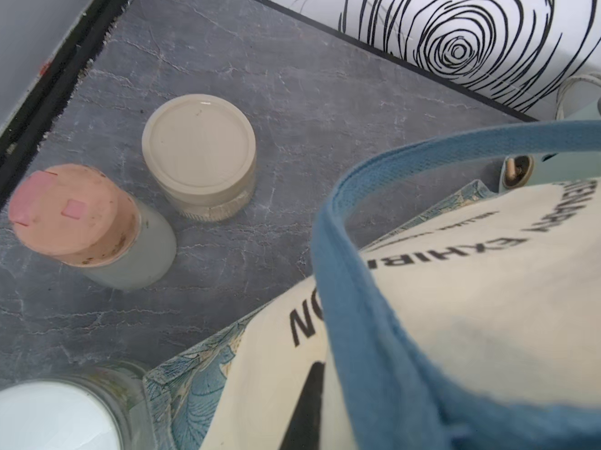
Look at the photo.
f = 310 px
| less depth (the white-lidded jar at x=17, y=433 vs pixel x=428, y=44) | white-lidded jar at x=17, y=433 |
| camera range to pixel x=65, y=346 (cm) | 25.7 |
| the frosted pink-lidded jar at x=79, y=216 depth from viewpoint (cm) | 17.2 |
